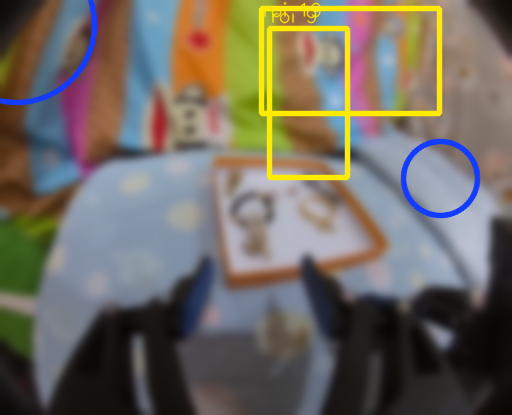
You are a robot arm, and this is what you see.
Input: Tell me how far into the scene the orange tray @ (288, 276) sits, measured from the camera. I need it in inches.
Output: 7.2 in
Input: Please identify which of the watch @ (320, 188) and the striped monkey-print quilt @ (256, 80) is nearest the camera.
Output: The watch
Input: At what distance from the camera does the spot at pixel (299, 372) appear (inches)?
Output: 4.9 in
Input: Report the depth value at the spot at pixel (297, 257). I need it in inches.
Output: 8.7 in
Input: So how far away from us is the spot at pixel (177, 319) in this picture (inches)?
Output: 2.6 in
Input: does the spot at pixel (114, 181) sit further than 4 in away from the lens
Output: Yes
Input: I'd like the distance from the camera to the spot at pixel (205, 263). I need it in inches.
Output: 4.3 in
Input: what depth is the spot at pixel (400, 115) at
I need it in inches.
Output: 29.9 in
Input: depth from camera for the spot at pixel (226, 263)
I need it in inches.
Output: 6.8 in
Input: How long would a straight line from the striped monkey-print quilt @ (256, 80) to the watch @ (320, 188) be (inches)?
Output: 12.3 in
